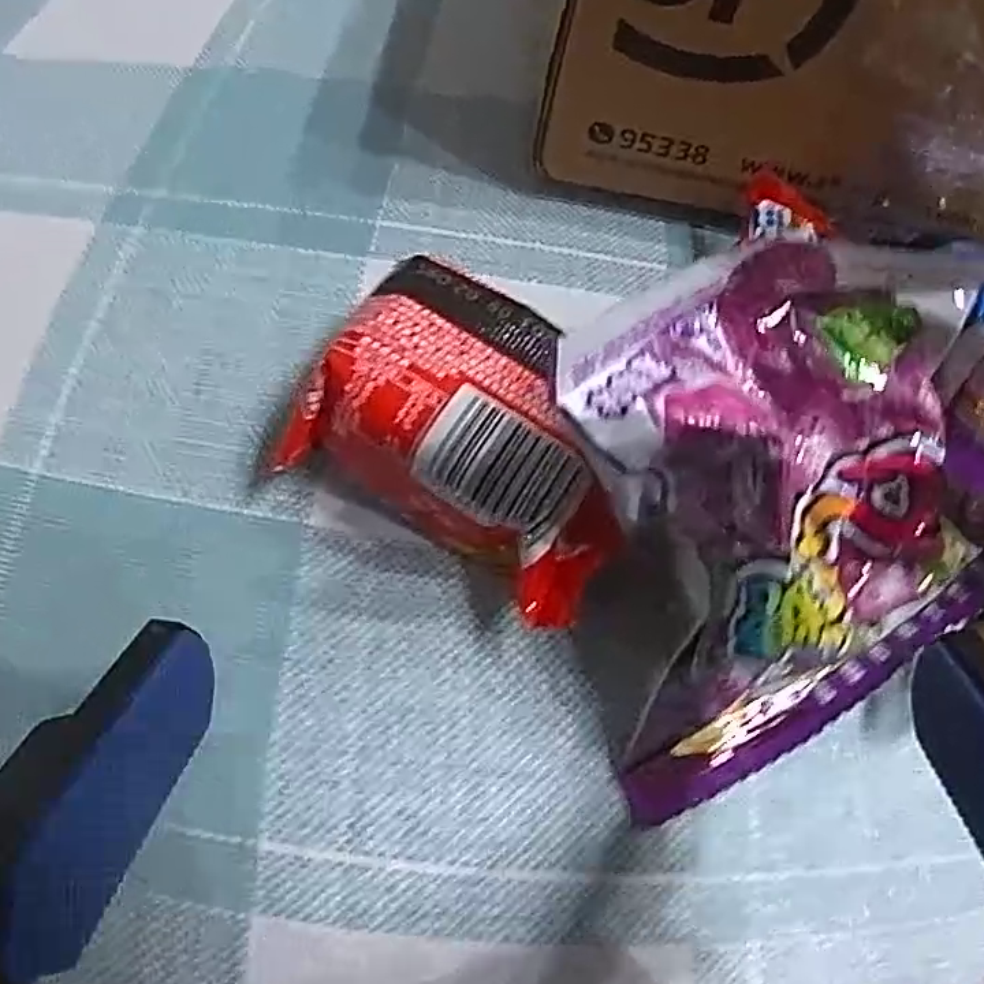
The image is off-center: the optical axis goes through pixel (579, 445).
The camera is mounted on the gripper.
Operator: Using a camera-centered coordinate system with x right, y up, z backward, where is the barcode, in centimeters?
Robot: (-1.7, -1.4, -17.6)
